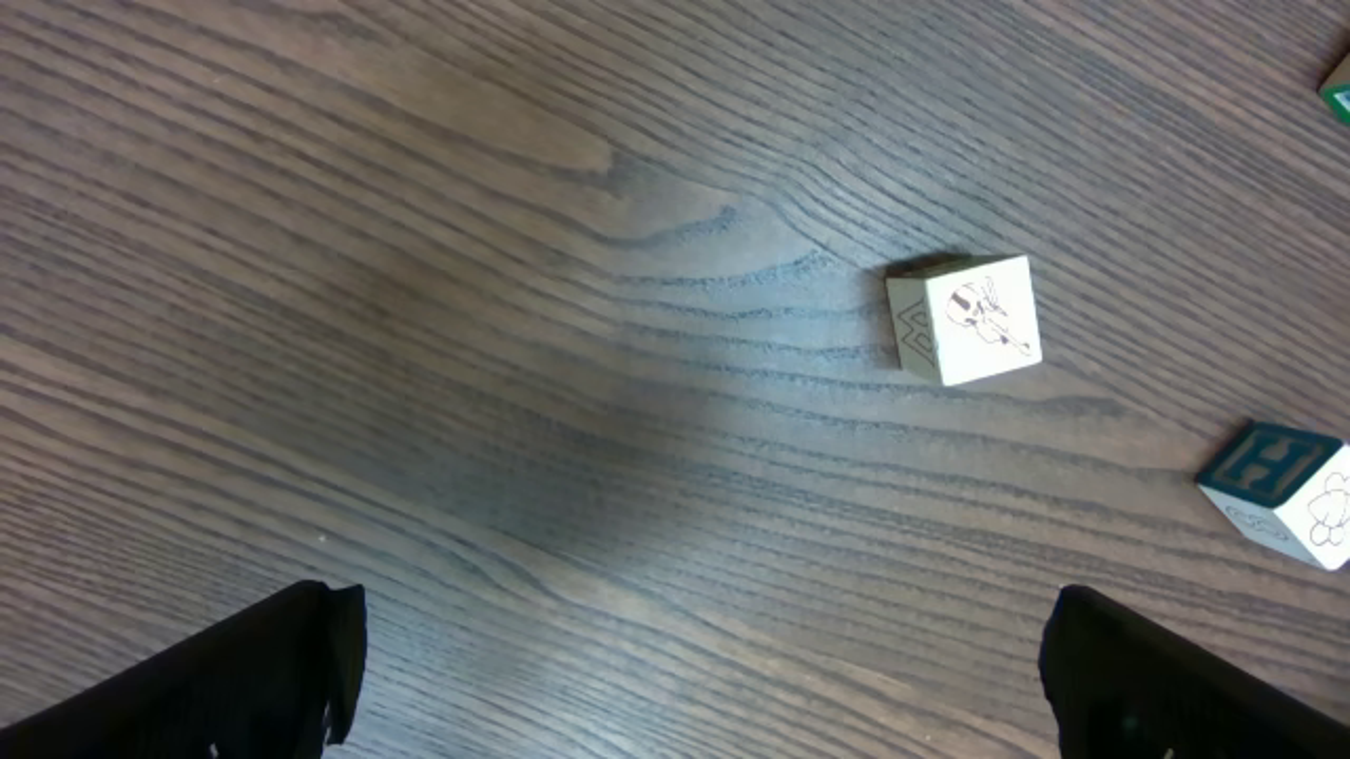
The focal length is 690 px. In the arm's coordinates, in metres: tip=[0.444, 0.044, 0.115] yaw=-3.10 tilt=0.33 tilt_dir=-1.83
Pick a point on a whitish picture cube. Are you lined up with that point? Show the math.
Whitish picture cube: at (962, 304)
Spot straight below the gripper: (634, 435)
Error right in the picture ~ 0.088 m
Error up in the picture ~ 0.042 m
Picture right, in the arm's axes = (cos(yaw), sin(yaw)) = (cos(-3.10), sin(-3.10)) = (-0.999, -0.042)
Picture up, in the arm's axes = (-sin(yaw), cos(yaw)) = (0.042, -0.999)
Move = error right * picture right + error up * picture up = 0.088 * (-0.999, -0.042) + 0.042 * (0.042, -0.999) = (-0.086, -0.046) m
Target = tip + move = (0.444, 0.044) + (-0.086, -0.046) = (0.358, -0.002) m
Length of the move = sqrt((-0.086)**2 + (-0.046)**2) = 0.098 m
Lined up (within 0.02 m)? 0.098 >= 0.02, so no
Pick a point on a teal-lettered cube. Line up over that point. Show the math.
Teal-lettered cube: at (1273, 481)
Spot straight below the gripper: (634, 435)
Error right in the picture ~ 0.201 m
Error up in the picture ~ -0.012 m
Picture right, in the arm's axes = (cos(yaw), sin(yaw)) = (cos(-3.10), sin(-3.10)) = (-0.999, -0.042)
Picture up, in the arm's axes = (-sin(yaw), cos(yaw)) = (0.042, -0.999)
Move = error right * picture right + error up * picture up = 0.201 * (-0.999, -0.042) + (-0.012) * (0.042, -0.999) = (-0.201, 0.004) m
Target = tip + move = (0.444, 0.044) + (-0.201, 0.004) = (0.243, 0.048) m
Length of the move = sqrt((-0.201)**2 + 0.004**2) = 0.201 m
Lined up already (within 0.02 m)? 0.201 >= 0.02, so no
